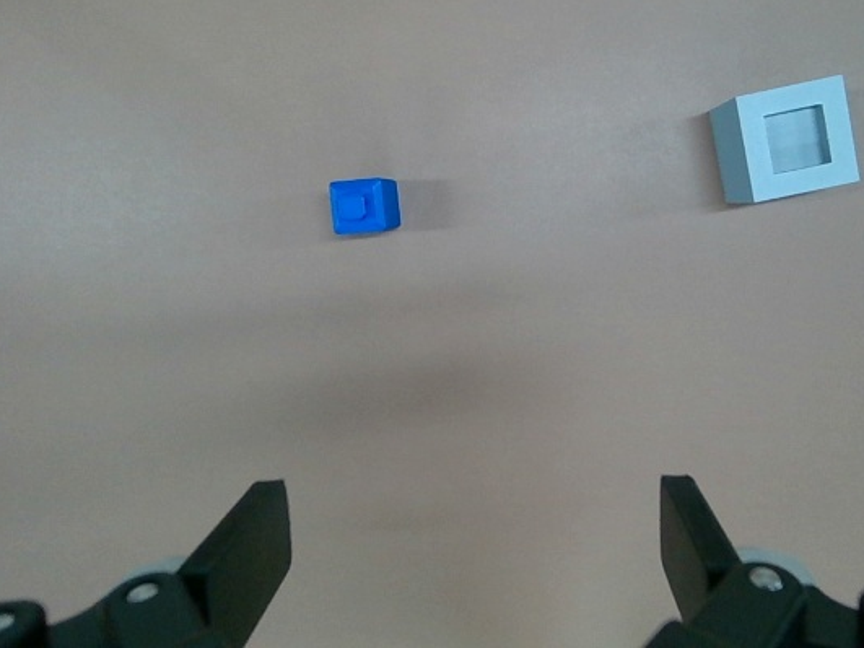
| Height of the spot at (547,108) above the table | 0.0 inches. |
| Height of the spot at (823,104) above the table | 3.0 inches. |
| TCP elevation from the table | 18.2 inches. |
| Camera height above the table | 24.1 inches. |
